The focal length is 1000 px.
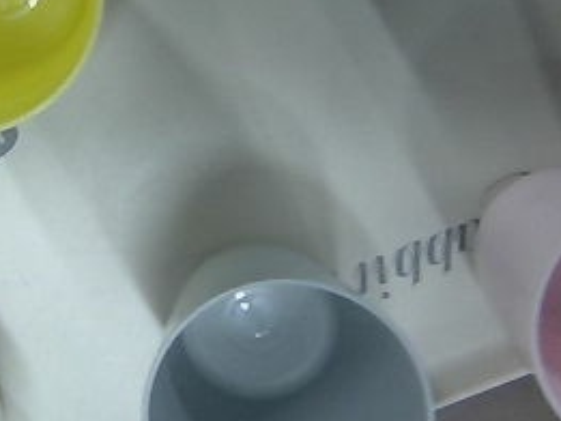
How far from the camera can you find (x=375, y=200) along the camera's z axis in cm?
34.3

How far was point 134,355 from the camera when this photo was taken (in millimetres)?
346

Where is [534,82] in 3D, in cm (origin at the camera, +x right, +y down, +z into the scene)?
(8.3, -4.3, 34.0)

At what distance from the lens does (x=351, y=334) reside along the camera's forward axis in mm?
331

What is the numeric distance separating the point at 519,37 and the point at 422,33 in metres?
0.032

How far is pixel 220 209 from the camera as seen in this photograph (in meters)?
0.338

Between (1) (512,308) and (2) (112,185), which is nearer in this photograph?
(1) (512,308)

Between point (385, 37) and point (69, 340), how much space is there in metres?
0.148

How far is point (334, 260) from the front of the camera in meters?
0.346

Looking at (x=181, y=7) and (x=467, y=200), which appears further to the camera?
(x=467, y=200)

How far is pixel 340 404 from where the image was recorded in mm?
323

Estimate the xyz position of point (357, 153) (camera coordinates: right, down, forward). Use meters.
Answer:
(0.026, -0.019, 0.339)

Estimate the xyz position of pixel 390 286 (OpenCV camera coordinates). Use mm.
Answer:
(37, 26, 350)

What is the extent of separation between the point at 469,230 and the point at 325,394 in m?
0.074

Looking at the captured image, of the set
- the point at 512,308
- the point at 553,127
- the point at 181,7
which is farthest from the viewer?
the point at 553,127

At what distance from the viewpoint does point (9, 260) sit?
333mm

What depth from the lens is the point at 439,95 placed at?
33.8cm

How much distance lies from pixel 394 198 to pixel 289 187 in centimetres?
3.6

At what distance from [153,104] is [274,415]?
11.0cm

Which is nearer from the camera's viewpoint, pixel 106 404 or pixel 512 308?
pixel 512 308

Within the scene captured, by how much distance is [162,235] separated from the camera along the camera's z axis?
1.107ft

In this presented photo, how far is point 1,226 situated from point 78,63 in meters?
0.111

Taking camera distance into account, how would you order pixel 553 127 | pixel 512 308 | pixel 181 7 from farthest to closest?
pixel 553 127 → pixel 181 7 → pixel 512 308
